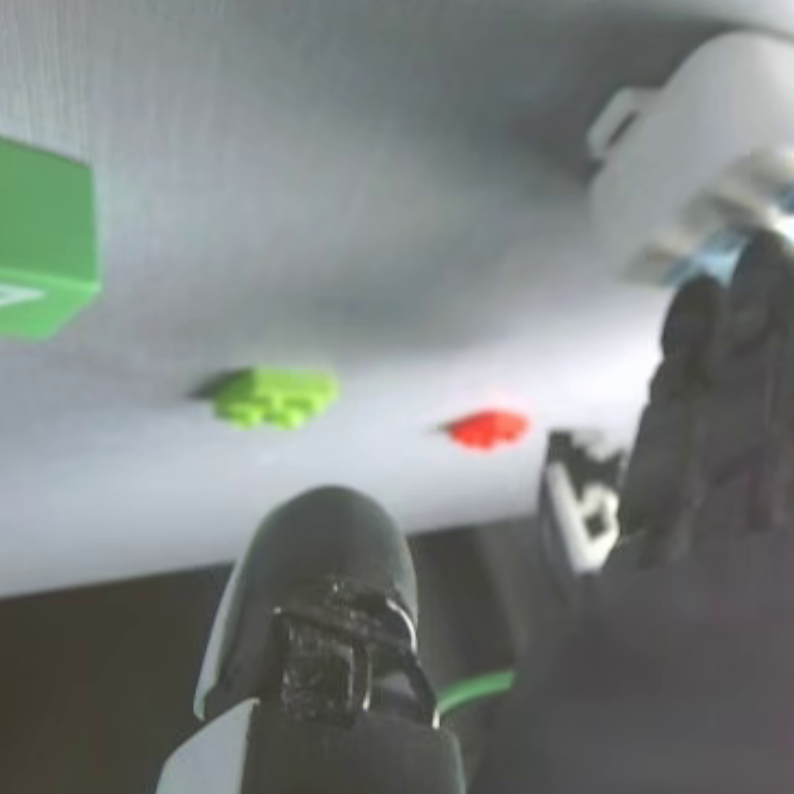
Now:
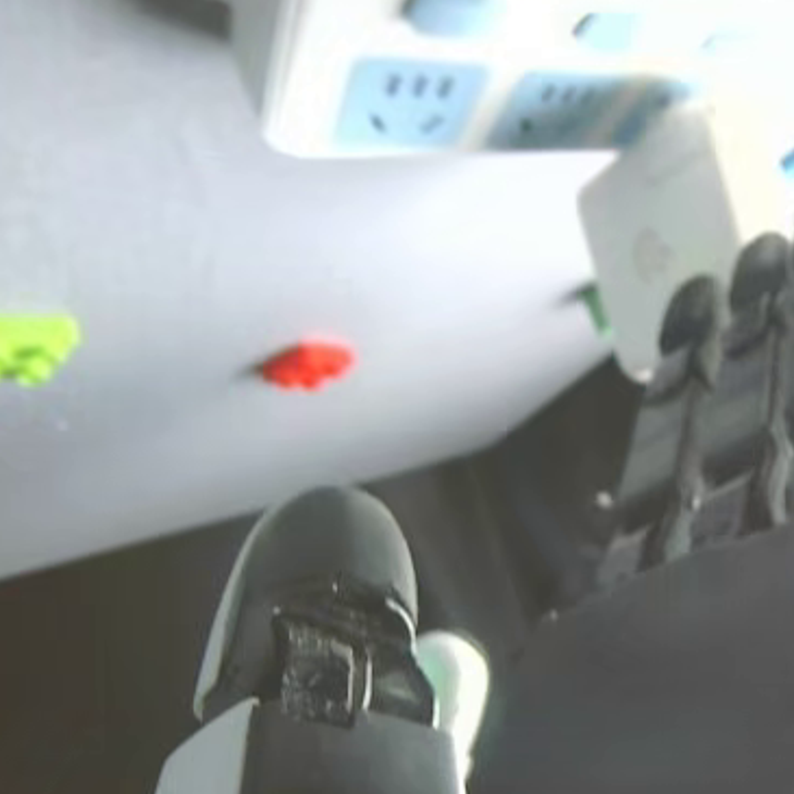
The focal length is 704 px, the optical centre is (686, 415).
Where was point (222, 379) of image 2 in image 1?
[416, 434]
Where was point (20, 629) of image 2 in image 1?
[145, 627]
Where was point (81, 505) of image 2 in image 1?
[238, 523]
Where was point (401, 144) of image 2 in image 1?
hidden
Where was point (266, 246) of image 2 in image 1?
[512, 334]
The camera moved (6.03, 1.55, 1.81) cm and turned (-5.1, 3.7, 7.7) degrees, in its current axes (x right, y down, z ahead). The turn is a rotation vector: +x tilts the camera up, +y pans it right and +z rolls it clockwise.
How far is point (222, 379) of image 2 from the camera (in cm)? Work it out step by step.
In image 1: (416, 434)
Lens distortion: small
Without the rotation = (416, 434) rotated by (5.1, -3.7, -7.7) degrees = (364, 411)
Shift in x = 364 − 222 = 142 px
Pixels from centre = 364 − 686 = -322 px
Depth = (focal length × move right − pixels from centre × move ahead) ÷ shift = (704 × 6.03 − (-322) × 1.81) ÷ 142 = (4245.12 − (-582.82)) ÷ 142 = 4827.94 ÷ 142 = 34.0 cm
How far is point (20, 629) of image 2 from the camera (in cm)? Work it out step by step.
In image 1: (145, 627)
Lens distortion: too large to triangulate
Depth by eye ≈ 50.0 cm
